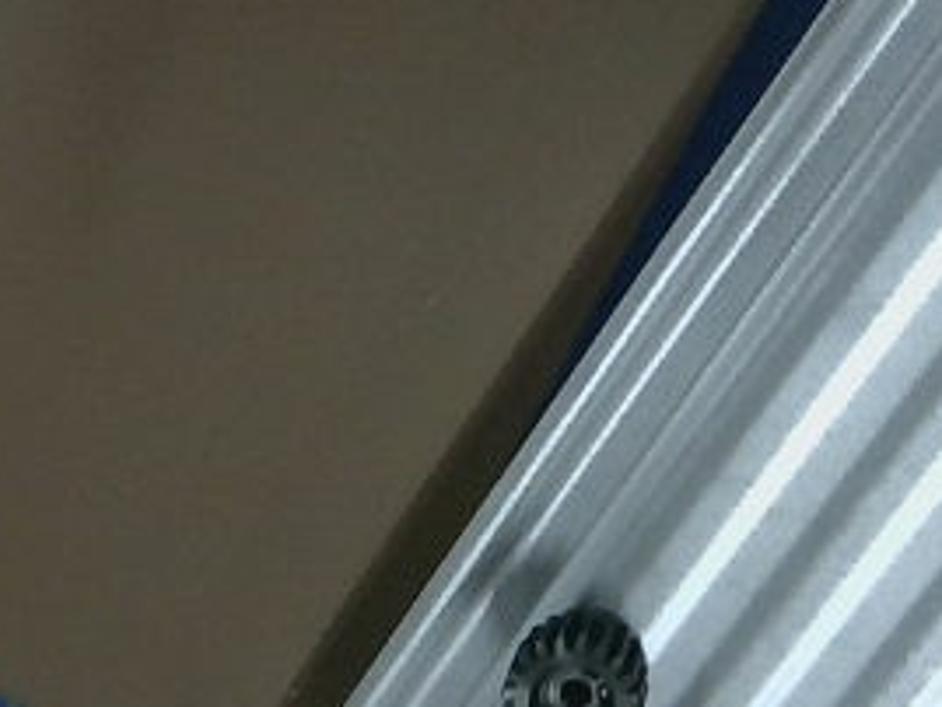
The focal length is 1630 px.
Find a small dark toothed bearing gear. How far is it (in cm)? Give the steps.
Pixel: (579, 666)
Endpoints: (506, 686), (646, 686)
Size in the image = 646 - 506 = 140 px
Physical size: about 2.1 cm
Distance = focal length * physical size / size in the image = 1630 * 2.1 / 140 = 24.4 cm
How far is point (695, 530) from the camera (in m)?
0.25
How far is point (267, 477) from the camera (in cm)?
26.5
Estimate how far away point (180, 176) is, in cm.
25.8
